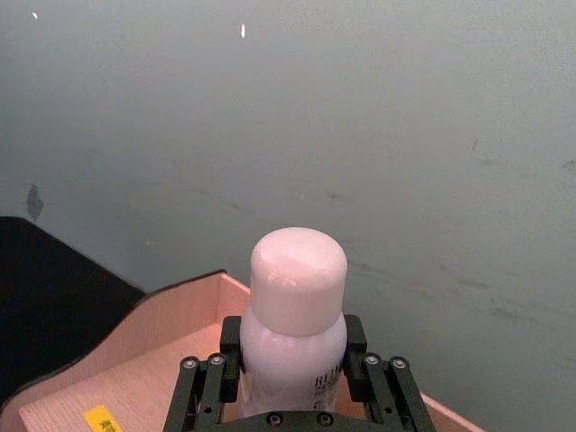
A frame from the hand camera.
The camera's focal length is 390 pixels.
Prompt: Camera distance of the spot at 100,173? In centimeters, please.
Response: 58.5 cm

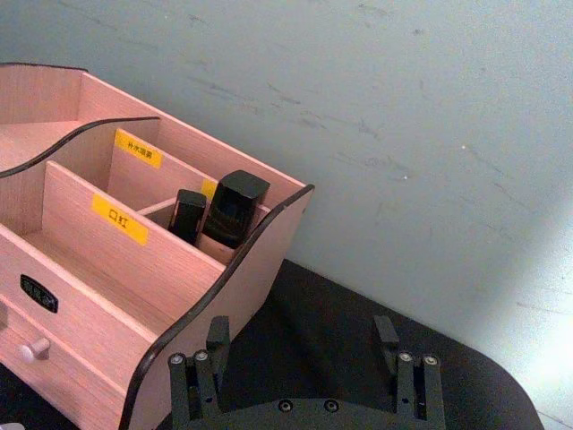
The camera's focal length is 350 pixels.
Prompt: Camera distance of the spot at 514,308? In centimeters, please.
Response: 39.6 cm

